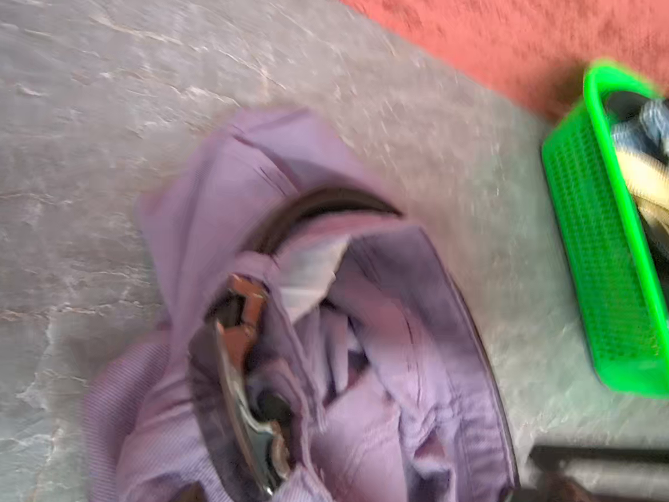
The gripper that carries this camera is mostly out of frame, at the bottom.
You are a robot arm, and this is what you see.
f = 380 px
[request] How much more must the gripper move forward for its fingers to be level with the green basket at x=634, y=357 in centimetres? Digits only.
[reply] 25.0
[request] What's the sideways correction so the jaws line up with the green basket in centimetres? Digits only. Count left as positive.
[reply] -26.0
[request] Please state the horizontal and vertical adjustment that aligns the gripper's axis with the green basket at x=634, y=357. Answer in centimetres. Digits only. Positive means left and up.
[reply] -26.0, -15.1
